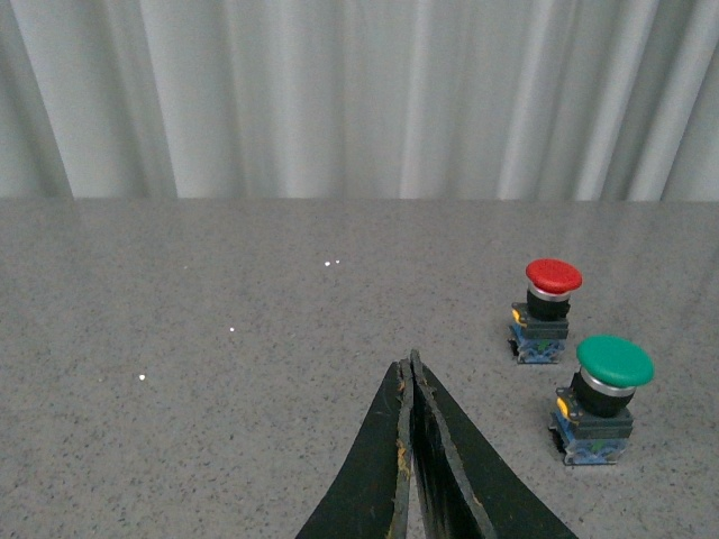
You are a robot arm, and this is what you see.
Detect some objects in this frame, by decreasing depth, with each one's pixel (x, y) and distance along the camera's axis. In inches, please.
1. red push button: [549, 275], 12.3 in
2. green push button: [616, 362], 9.3 in

